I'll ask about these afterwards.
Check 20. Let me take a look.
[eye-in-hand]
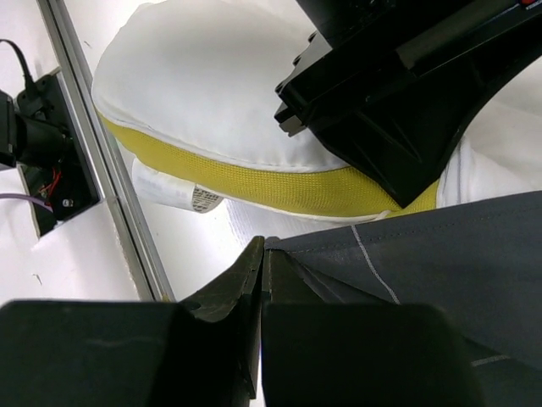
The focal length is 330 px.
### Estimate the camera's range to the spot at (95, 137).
17.5 inches

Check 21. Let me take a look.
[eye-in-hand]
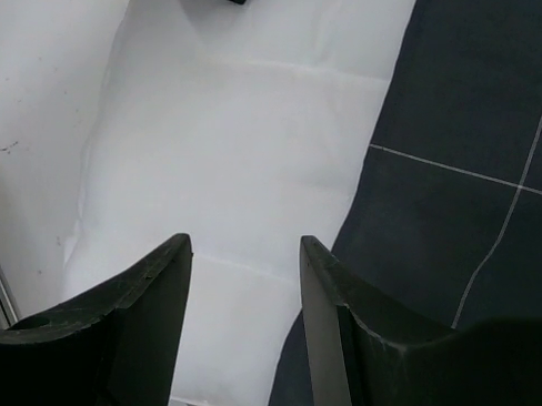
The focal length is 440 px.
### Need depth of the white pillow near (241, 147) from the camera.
10.6 inches

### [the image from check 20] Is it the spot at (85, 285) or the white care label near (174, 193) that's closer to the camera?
the white care label near (174, 193)

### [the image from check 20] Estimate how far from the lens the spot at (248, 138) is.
6.4 inches

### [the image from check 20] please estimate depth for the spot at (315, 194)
6.7 inches

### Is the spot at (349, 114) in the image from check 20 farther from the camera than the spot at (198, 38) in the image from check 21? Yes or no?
no

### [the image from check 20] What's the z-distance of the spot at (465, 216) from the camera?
5.2 inches

